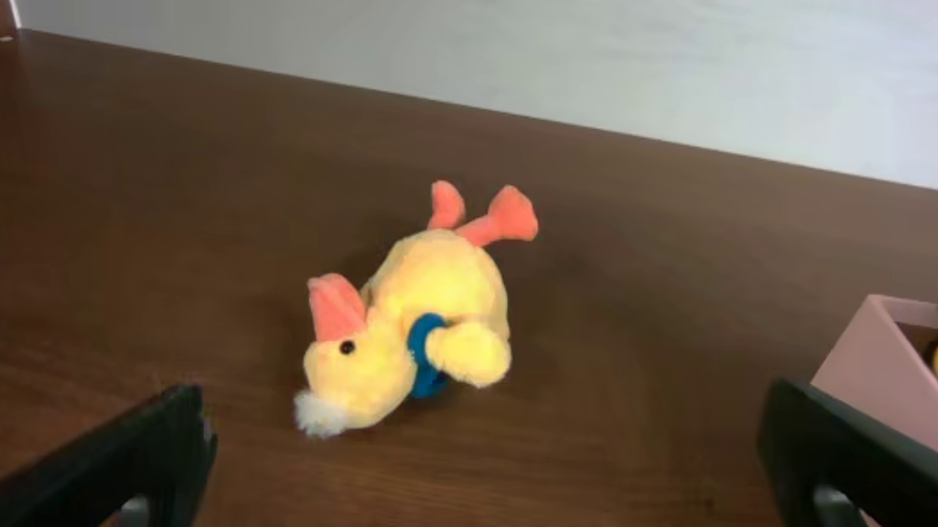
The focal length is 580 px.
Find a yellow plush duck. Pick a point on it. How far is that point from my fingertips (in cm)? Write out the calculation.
Where the fingertips would meet: pixel (486, 412), depth: about 9.5 cm
Yellow plush duck: pixel (411, 331), depth: about 26.9 cm
Forward = object depth - fingertip depth = 26.9 - 9.5 = 17.4 cm
Right of the fingertips: about -3.6 cm
Down from the fingertips: about 2.4 cm
Distance = sqrt(forward^2 + right^2 + down^2) = sqrt(17.4^2 + (-3.6)^2 + 2.4^2) = 17.9 cm
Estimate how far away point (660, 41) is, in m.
0.573
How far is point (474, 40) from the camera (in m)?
0.591
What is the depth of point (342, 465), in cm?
25.4
